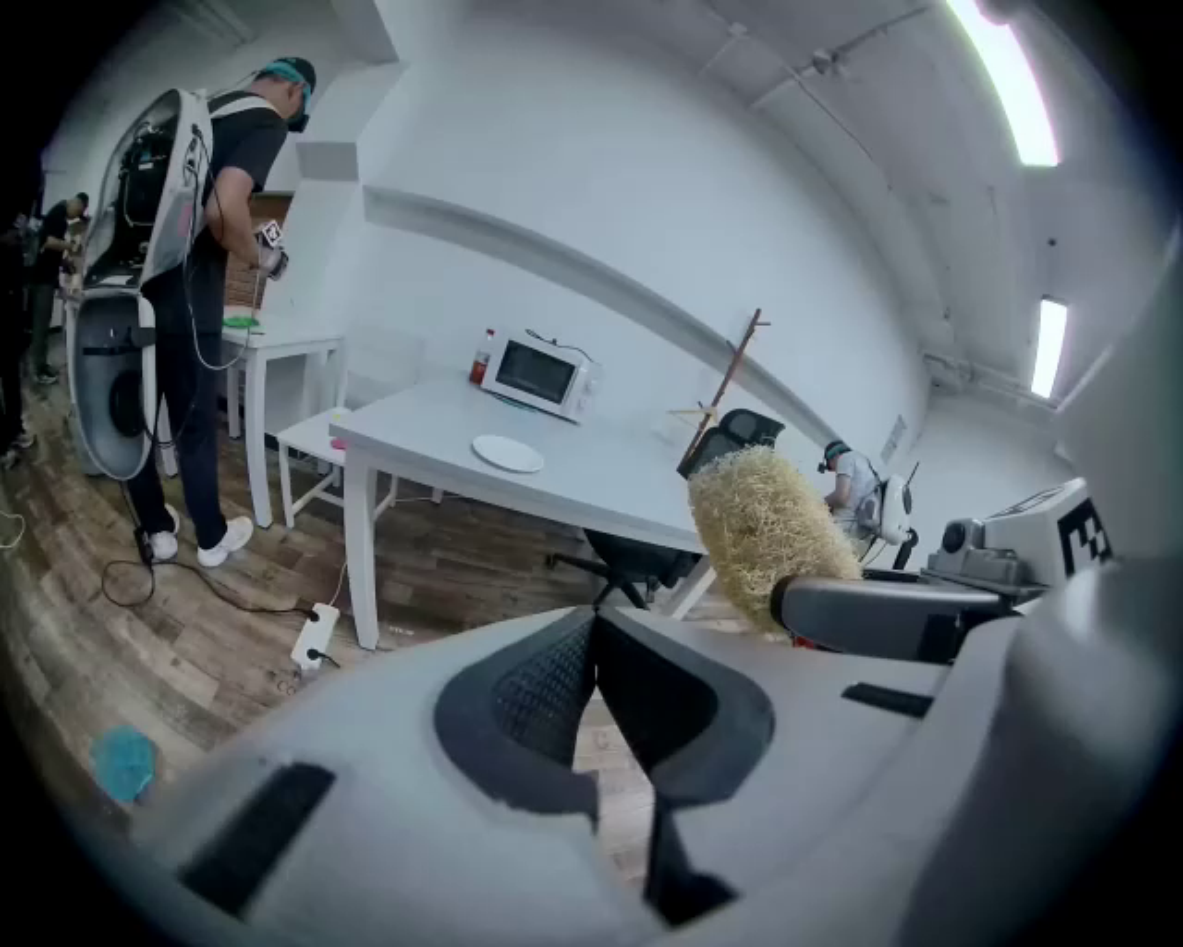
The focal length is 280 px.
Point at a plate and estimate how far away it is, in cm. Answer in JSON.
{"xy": [507, 452], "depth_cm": 56.4}
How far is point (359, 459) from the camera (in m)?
0.431
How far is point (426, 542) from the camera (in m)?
1.202
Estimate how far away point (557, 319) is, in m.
1.368
